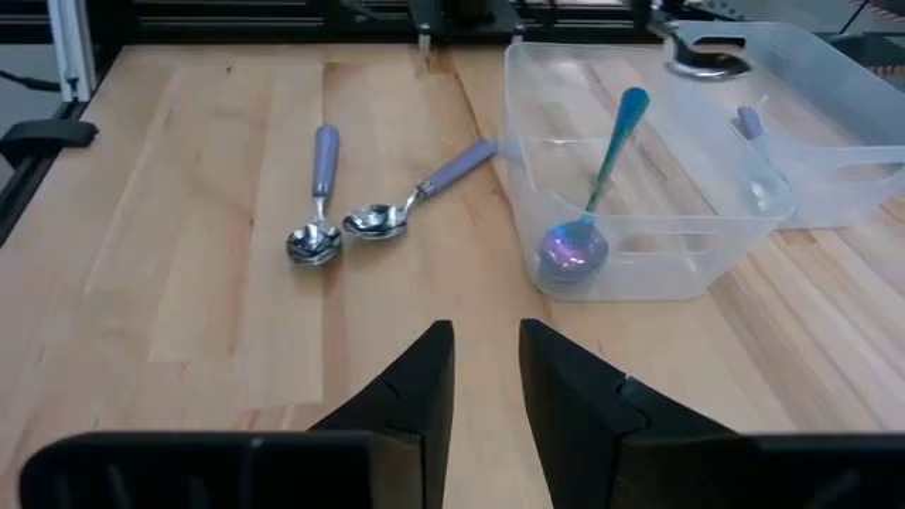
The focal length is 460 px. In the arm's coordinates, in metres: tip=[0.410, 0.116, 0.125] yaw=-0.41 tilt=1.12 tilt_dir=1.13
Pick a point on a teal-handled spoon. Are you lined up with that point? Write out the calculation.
Teal-handled spoon: pixel (573, 248)
Spot straight below the gripper: (453, 503)
Error right in the image ≈ 0.065 m
Error up in the image ≈ 0.121 m
Image right, in the arm's axes = (cos(yaw), sin(yaw)) = (cos(-0.41), sin(-0.41)) = (0.917, -0.399)
Image up, in the arm's axes = (-sin(yaw), cos(yaw)) = (0.399, 0.917)
Move = error right · image right + error up · image up = 0.065 · (0.917, -0.399) + 0.121 · (0.399, 0.917) = (0.108, 0.085) m
Target = tip + move = (0.410, 0.116) + (0.108, 0.085) = (0.518, 0.201) m
Length of the move = √(0.108² + 0.085²) = 0.137 m
Lined up (within 0.02 m)? 0.137 ≥ 0.02, so no
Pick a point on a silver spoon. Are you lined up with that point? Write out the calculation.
Silver spoon: pixel (375, 224)
Spot straight below the gripper: (453, 503)
Error right in the image ≈ -0.053 m
Error up in the image ≈ 0.163 m
Image right, in the arm's axes = (cos(yaw), sin(yaw)) = (cos(-0.41), sin(-0.41)) = (0.917, -0.399)
Image up, in the arm's axes = (-sin(yaw), cos(yaw)) = (0.399, 0.917)
Move = error right · image right + error up · image up = -0.053 · (0.917, -0.399) + 0.163 · (0.399, 0.917) = (0.016, 0.171) m
Target = tip + move = (0.410, 0.116) + (0.016, 0.171) = (0.426, 0.287) m
Length of the move = √(0.016² + 0.171²) = 0.172 m
Lined up (within 0.02 m)? 0.172 ≥ 0.02, so no
